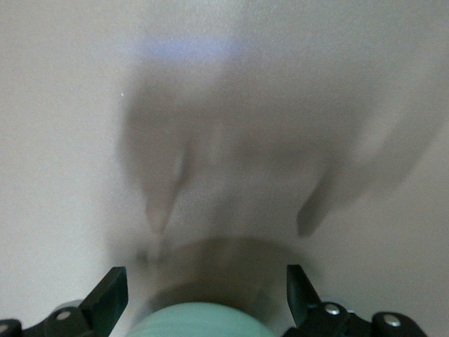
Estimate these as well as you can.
Q: fingertip offset to the green bowl @ (x=200, y=324) in gripper frame in inches? No need to be exact. Digits only. Count left and down and forward as positive.

(0, 1, -1)

